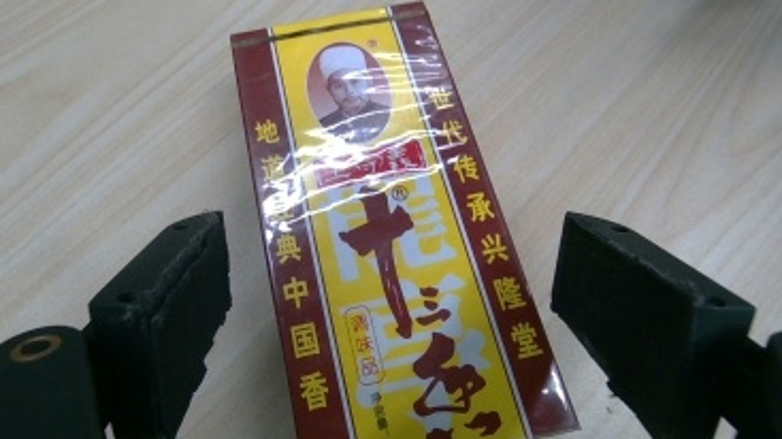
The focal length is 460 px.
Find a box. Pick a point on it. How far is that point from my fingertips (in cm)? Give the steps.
Where the fingertips would meet: at (393, 237), depth ≈ 11.2 cm
Box: at (425, 380), depth ≈ 9.7 cm
Forward = object depth − fingertip depth = 9.7 − 11.2 = -1.5 cm
Right of the fingertips ≈ 0.5 cm
Down from the fingertips ≈ 2.9 cm
Straight-line distance = √(forward² + right² + down²) = √((-1.5)² + 0.5² + 2.9²) = 3.3 cm
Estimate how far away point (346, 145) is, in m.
0.12
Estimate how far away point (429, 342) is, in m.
0.10
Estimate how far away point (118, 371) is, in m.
0.07
